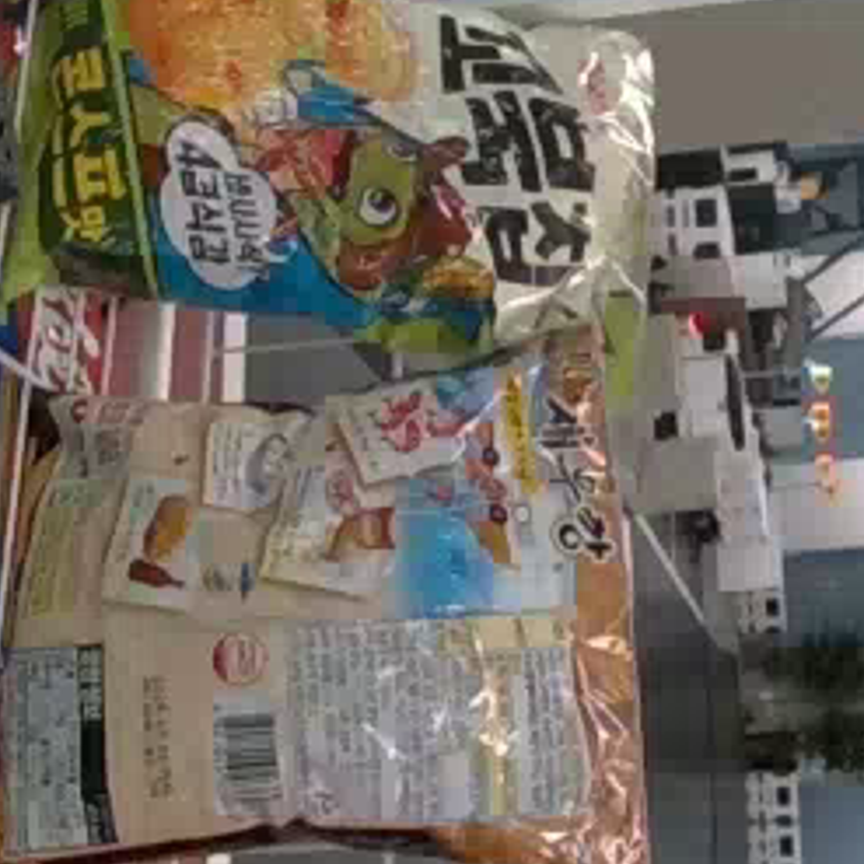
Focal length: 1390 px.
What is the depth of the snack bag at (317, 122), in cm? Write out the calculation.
Physical size ≈ 21.8 cm
Edge pixels: (34, 82), (650, 169)
Apparent size = √((650 − 34)² + (169 − 82)²) = 622 px
Distance from the camera = focal length × physical size ÷ apparent size = 1390 × 21.8 ÷ 622 = 48.7 cm
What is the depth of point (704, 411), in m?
6.85
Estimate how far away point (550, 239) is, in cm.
48.3
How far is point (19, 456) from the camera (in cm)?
43.7
